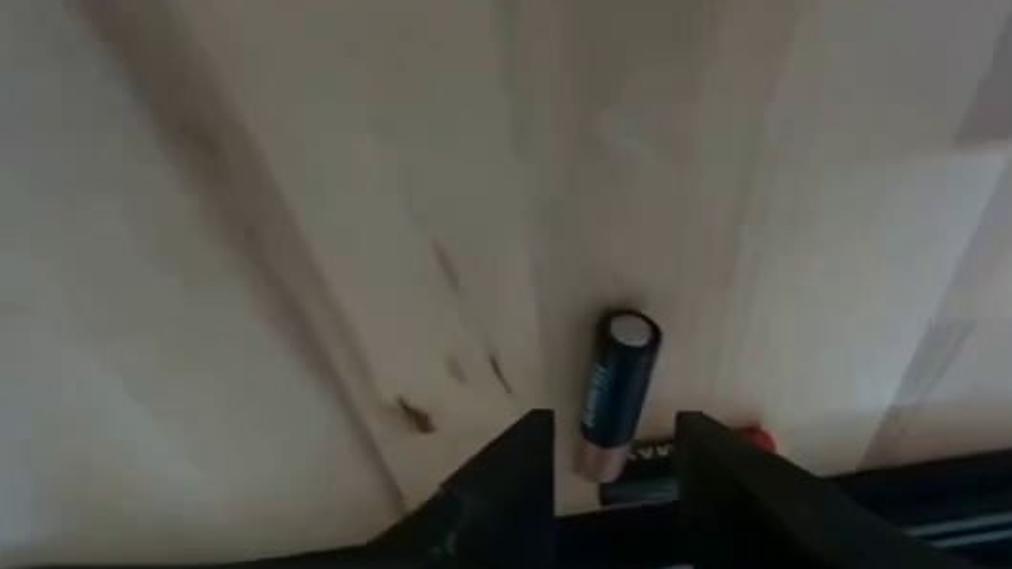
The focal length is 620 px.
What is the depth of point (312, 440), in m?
0.15
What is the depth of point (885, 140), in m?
0.11
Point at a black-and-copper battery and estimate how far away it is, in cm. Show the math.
Location: (623, 340)
Opposite edges: (586, 388), (642, 402)
Apparent span = √((642 - 586)² + (402 - 388)²) = 58 px
Physical span ≈ 1.2 cm
Distance from the camera = focal length × physical span / apparent span = 620 × 1.2 / 58 = 12.8 cm
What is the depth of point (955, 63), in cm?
10.1
